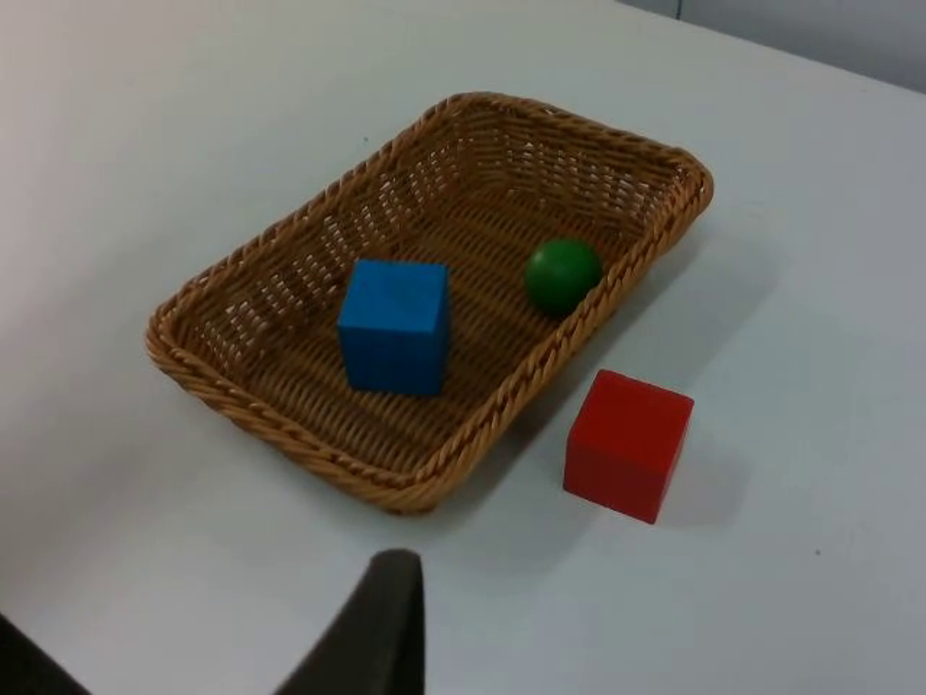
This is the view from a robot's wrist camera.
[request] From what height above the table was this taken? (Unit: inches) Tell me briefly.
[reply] It's 15.4 inches up.
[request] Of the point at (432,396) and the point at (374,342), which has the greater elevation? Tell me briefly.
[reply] It's the point at (374,342).
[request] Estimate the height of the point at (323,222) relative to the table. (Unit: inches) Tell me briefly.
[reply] It's 2.1 inches up.
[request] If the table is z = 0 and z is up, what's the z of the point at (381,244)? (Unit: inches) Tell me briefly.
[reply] It's 0.8 inches up.
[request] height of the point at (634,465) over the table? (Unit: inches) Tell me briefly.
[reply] Its height is 1.8 inches.
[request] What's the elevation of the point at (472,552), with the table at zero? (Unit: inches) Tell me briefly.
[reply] It's 0.0 inches up.
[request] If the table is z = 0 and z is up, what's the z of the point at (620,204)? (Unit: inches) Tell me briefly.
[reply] It's 1.2 inches up.
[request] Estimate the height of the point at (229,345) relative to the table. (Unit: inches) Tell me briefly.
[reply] It's 1.1 inches up.
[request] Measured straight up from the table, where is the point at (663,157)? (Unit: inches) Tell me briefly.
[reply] It's 2.6 inches up.
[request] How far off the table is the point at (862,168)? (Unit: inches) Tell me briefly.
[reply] Its height is 0.0 inches.
